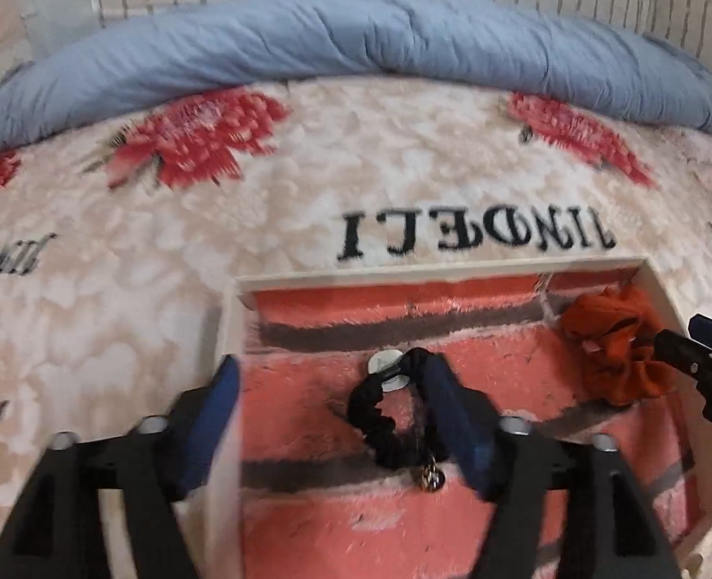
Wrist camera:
Measured point to point, the little metal charm at column 432, row 478 and the small white disc at column 383, row 364 are 6.7 cm apart.
From the lens, the little metal charm at column 432, row 478 is about 13.9 cm away.
The surface at column 196, row 105 and the surface at column 108, row 224 sit about 25.6 cm from each other.
Seen from the camera, the small white disc at column 383, row 364 lies at a depth of 17.8 cm.
The camera depth at the surface at column 108, row 224 is 25.4 cm.
Seen from the camera, the surface at column 196, row 105 lies at a depth of 40.0 cm.
The direct distance between the surface at column 570, row 380 and the surface at column 332, row 473 works out to 15.7 cm.
Between the surface at column 570, row 380 and the surface at column 332, row 473, the one that comes first in depth is the surface at column 332, row 473.
